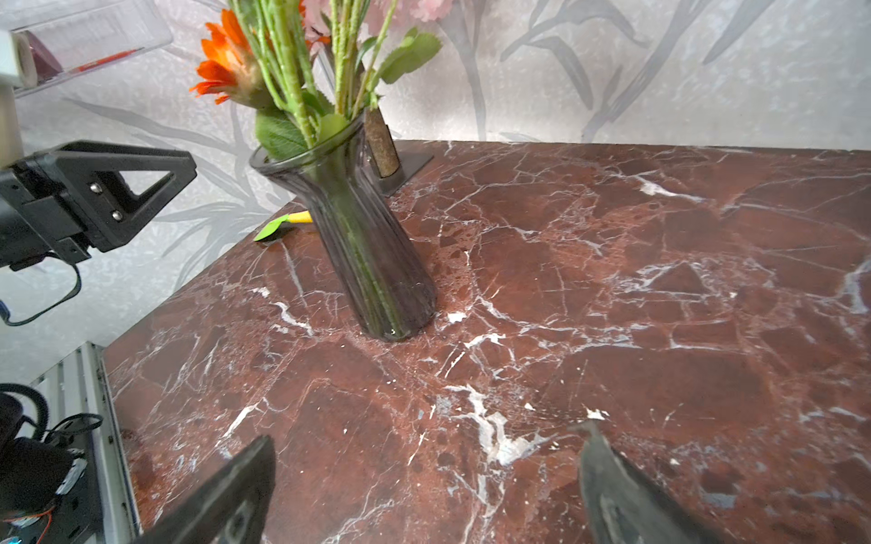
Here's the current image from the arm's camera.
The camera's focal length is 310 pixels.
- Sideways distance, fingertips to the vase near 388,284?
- Left: 3.9cm.
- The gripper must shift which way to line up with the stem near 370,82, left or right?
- Left.
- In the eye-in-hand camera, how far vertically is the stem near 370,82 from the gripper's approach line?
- Up: 10.5cm.
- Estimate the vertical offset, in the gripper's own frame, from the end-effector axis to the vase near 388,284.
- Down: 5.4cm.
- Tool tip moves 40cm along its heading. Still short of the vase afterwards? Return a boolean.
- False
